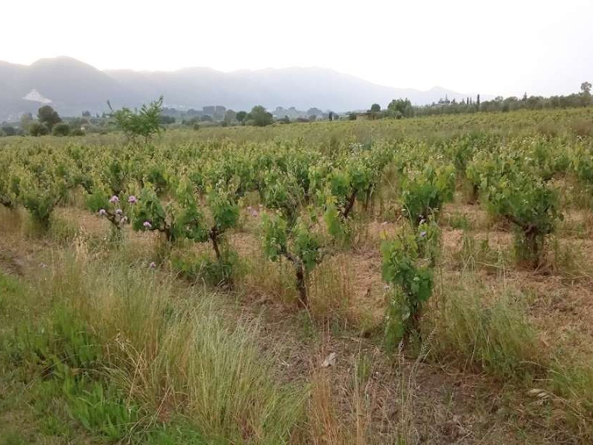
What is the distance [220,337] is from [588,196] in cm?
664

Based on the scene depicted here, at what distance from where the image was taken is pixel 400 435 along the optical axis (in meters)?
2.80

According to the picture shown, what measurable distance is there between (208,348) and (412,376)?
146cm

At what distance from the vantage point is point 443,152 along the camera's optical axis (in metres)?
12.6

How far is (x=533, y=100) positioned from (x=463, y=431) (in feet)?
190

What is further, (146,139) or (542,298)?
(146,139)

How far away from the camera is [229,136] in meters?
30.8

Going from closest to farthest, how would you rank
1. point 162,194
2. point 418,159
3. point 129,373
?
point 129,373 < point 418,159 < point 162,194

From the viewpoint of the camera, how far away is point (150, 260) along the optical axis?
6.29 meters

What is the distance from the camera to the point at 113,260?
17.7ft

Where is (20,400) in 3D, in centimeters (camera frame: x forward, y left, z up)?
(334, 189, -122)

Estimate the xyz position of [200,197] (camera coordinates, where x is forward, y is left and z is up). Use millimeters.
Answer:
(11812, 2325, 597)

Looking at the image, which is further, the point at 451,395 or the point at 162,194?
the point at 162,194

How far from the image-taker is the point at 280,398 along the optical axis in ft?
10.0

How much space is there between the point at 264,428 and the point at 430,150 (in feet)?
30.8

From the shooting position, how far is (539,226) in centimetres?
549

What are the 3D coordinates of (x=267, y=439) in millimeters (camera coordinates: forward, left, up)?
(2654, 155, -1180)

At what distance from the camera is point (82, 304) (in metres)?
4.13

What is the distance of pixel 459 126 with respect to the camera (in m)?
30.9

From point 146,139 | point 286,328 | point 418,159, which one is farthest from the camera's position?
point 146,139

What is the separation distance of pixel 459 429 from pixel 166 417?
71.2 inches

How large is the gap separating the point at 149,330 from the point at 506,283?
2947mm

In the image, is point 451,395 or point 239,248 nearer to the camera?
point 451,395
